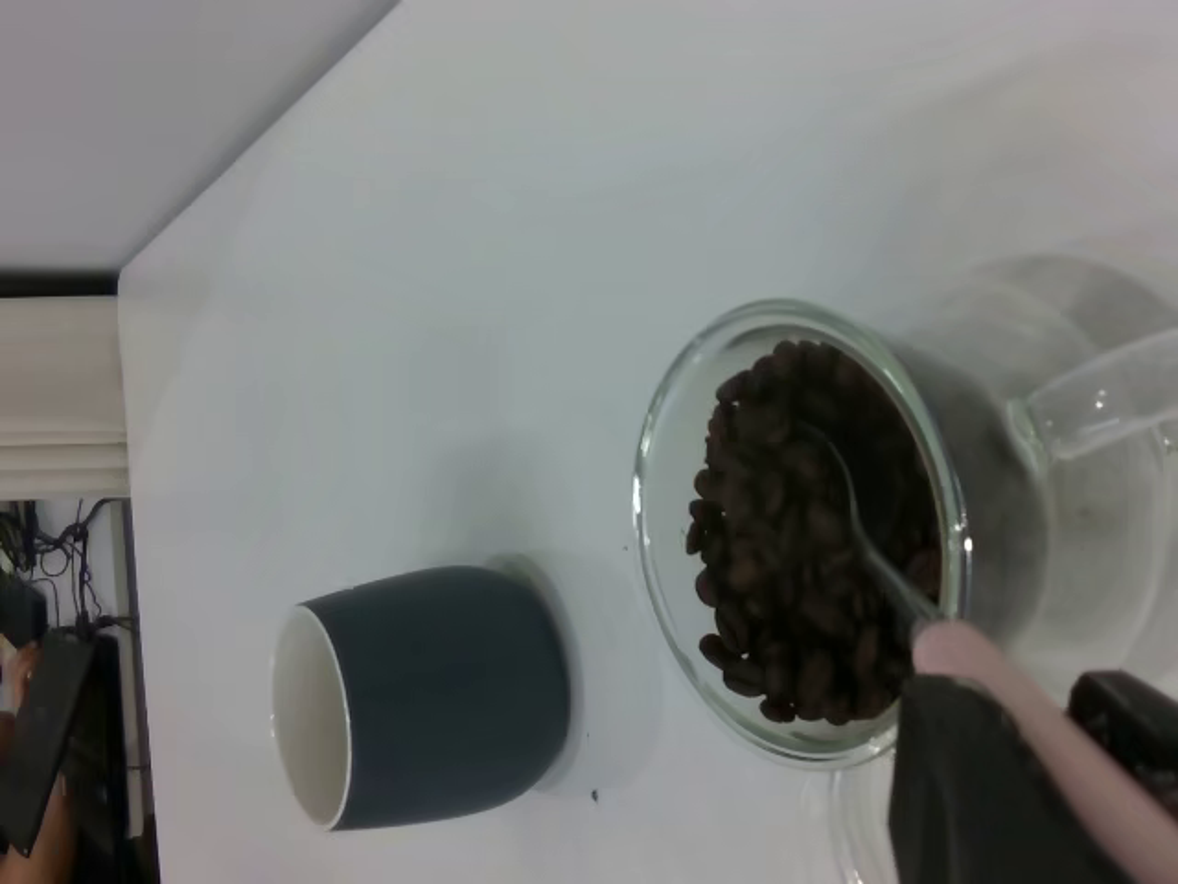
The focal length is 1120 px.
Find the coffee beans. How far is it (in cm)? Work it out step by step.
Location: (792, 571)
Endpoints: (794, 344), (828, 722)
Apparent size = √((828 - 794)² + (722 - 344)²) = 380 px
Real size ≈ 7.3 cm
Distance from the camera = focal length × real size / apparent size = 1120 × 7.3 / 380 = 21.5 cm
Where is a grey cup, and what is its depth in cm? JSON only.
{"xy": [431, 689], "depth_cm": 38.3}
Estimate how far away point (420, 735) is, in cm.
37.8
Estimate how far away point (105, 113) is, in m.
0.63
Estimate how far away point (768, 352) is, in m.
0.23
